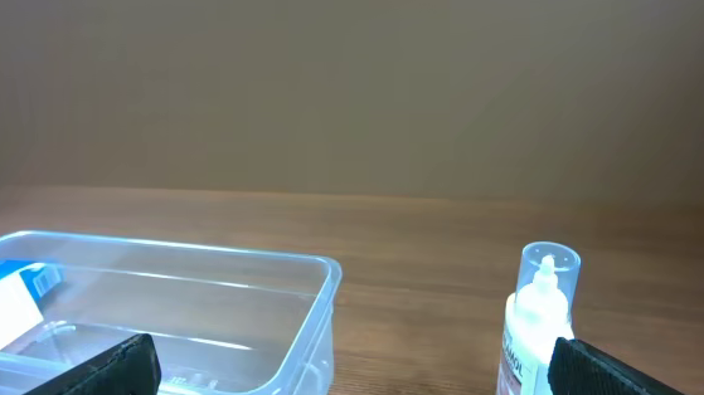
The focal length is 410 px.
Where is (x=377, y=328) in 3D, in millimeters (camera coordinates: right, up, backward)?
(23, -120, -369)

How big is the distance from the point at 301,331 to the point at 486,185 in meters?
0.445

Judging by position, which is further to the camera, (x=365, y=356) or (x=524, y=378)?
(x=365, y=356)

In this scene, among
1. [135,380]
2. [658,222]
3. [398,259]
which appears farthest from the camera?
[658,222]

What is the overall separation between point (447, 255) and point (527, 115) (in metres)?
0.231

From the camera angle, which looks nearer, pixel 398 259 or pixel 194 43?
pixel 398 259

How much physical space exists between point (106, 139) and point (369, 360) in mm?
614

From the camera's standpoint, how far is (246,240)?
539 mm

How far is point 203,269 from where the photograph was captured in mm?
328

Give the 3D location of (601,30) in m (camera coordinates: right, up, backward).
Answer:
(0.303, 0.203, -0.486)

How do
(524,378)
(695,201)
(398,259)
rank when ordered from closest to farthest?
(524,378), (398,259), (695,201)

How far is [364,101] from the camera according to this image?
585mm

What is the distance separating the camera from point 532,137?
558 millimetres

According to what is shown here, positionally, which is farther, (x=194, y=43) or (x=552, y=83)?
(x=194, y=43)

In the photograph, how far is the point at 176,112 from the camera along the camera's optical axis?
2.149ft

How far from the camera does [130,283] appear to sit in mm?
355

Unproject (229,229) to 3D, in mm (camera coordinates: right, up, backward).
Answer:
(-168, -45, -568)

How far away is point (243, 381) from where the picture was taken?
0.324 m

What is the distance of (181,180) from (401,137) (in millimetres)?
384

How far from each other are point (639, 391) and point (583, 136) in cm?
55.9

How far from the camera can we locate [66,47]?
0.647 meters

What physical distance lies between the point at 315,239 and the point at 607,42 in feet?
1.435

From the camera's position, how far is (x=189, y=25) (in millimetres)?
591
